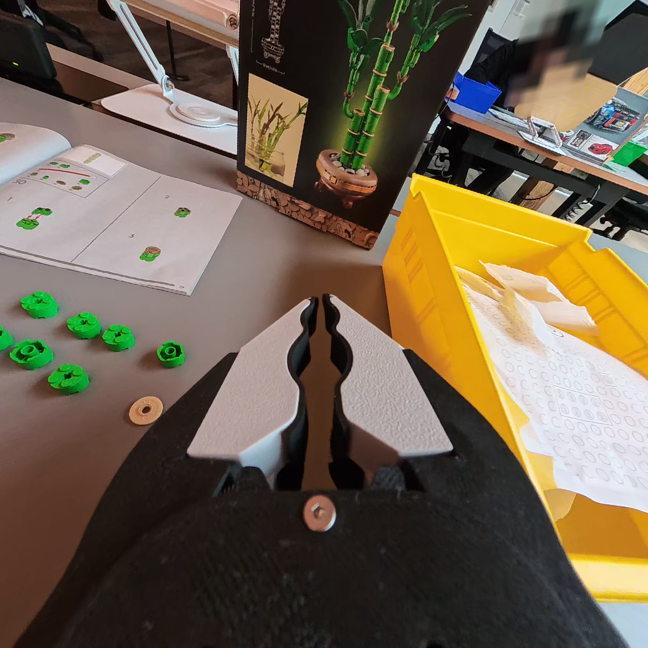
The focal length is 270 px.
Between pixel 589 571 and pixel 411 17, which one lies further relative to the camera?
pixel 411 17

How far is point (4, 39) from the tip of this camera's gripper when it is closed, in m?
0.589

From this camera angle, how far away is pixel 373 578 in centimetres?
4.3

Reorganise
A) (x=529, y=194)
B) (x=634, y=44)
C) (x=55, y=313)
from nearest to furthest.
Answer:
(x=55, y=313) < (x=634, y=44) < (x=529, y=194)

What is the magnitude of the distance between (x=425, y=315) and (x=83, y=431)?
0.228m

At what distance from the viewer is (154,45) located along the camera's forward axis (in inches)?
113.42

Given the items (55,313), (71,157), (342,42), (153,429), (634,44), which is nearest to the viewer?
(153,429)

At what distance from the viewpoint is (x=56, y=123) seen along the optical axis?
334mm

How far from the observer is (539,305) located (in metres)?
0.225

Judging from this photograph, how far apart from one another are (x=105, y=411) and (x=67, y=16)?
4.655 metres

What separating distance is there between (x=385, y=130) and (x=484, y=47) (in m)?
2.621

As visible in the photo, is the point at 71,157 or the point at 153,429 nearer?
the point at 153,429

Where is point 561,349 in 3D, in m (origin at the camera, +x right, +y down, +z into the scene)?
(0.156, 0.017, 0.179)

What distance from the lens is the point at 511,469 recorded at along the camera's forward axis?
0.199ft

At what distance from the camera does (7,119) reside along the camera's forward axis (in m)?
0.312

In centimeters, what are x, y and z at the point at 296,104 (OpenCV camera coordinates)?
(-2.6, -21.3, 26.3)

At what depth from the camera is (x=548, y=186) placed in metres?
2.354

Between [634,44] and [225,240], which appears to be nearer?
[225,240]

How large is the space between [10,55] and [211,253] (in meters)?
0.441

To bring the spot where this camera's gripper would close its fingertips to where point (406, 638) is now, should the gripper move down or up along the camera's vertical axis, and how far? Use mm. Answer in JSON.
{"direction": "down", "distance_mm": 56}

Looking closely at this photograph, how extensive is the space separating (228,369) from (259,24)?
310mm

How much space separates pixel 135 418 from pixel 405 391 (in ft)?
0.546

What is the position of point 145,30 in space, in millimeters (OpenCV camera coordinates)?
(-2033, -3340, 3098)

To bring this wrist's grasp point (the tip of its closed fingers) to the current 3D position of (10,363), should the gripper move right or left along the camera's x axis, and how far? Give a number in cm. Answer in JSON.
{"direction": "left", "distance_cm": 19.1}

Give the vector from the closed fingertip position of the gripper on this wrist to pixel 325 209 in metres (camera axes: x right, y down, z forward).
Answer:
(0.004, -0.123, 0.169)

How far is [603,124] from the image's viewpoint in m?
1.356

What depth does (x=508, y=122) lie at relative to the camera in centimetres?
143.2
